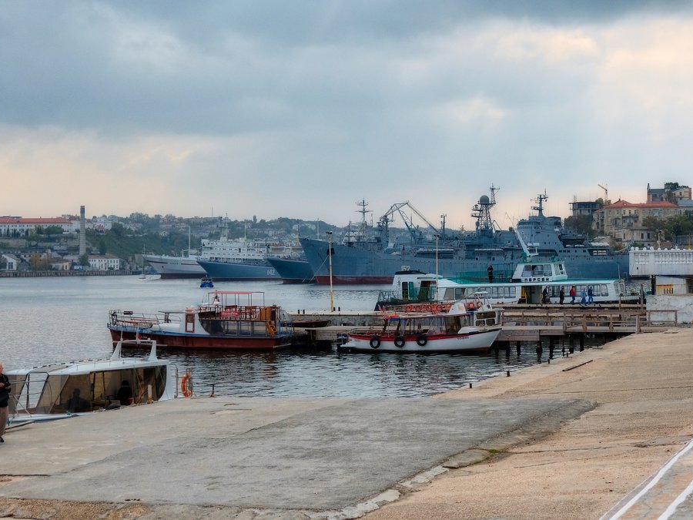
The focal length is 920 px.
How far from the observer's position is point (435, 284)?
189ft

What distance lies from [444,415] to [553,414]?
178 cm

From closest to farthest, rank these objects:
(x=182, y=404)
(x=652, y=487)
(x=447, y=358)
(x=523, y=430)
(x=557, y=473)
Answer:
(x=652, y=487), (x=557, y=473), (x=523, y=430), (x=182, y=404), (x=447, y=358)

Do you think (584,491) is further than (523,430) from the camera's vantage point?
No

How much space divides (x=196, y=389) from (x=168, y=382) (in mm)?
12230

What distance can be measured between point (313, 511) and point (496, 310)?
3614 centimetres

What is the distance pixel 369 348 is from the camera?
145 feet

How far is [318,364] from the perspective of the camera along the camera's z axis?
41.7 m

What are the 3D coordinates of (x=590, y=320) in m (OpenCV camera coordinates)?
(11.92, 2.97, 44.40)

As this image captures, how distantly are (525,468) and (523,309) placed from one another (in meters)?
43.1

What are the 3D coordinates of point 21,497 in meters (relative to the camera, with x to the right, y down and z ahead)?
(-3.67, 2.69, 10.48)

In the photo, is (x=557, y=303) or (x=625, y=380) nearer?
(x=625, y=380)

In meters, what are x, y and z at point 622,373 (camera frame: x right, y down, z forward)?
(7.01, 2.88, 23.13)

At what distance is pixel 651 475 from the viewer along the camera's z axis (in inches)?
331

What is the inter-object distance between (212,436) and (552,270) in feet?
164

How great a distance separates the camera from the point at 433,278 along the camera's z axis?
197 feet

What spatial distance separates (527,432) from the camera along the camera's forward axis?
1334 centimetres

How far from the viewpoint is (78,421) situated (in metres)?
16.8

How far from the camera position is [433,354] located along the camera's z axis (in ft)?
141

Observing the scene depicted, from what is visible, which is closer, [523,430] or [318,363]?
[523,430]

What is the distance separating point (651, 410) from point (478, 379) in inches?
757

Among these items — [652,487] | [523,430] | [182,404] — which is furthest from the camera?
[182,404]

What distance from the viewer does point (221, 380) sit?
36449 millimetres
